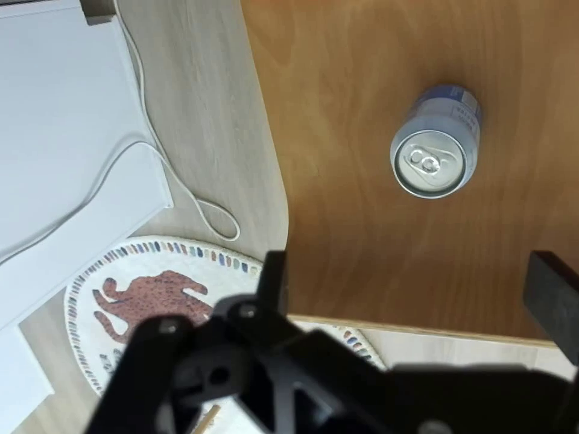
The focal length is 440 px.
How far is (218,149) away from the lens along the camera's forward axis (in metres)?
1.14

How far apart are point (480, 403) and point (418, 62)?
0.37m

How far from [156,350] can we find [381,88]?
0.37m

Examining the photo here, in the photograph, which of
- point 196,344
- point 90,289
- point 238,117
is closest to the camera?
point 196,344

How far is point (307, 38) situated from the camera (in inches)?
16.42

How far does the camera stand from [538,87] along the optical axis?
37.6 centimetres

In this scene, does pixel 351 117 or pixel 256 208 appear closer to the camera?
pixel 351 117

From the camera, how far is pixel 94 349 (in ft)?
5.52

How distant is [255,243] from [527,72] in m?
0.95

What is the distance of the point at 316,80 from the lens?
17.05 inches

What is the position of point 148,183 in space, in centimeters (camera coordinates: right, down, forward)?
(-38.0, -9.1, 122.6)

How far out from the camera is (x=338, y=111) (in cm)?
44.4

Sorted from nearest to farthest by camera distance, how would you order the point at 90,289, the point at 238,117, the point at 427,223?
the point at 427,223 < the point at 238,117 < the point at 90,289

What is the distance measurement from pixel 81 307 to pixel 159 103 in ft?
2.78

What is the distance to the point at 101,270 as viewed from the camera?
147.2cm

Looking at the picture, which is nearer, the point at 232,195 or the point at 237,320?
the point at 237,320

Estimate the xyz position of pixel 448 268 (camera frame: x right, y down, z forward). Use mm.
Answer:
(180, 58, 487)

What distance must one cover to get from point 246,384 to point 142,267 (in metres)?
1.36

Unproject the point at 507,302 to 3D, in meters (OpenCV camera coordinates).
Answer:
(0.227, 0.089, 0.445)

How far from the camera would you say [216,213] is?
124.1 cm

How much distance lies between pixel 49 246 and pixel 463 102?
0.92m

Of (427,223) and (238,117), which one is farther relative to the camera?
(238,117)

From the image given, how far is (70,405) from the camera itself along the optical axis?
196.1 cm
